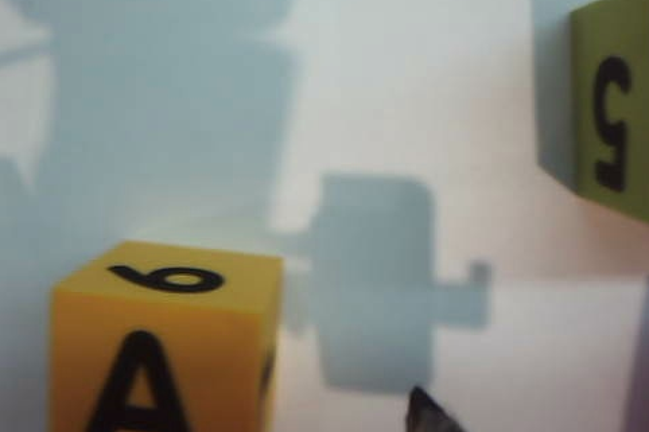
With depth held fixed, what translation aligns the gripper with the lime-green cube near (617, 31) in cm? A rough figure will do. Return JSON. Positive means right and down. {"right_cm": 10, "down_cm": -4}
How much reach is still needed along the approach axis to get level with the yellow-orange block near (162, 330) in cm? A rough figure will do. Return JSON. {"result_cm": 4}
Would the lime-green cube near (617, 31) remain out ahead of the end effector after it moves 17 cm forward? Return JSON. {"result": false}
Sideways adjustment for the yellow-orange block near (162, 330) in cm? A rough figure will do. Return JSON. Positive means right. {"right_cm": -1}
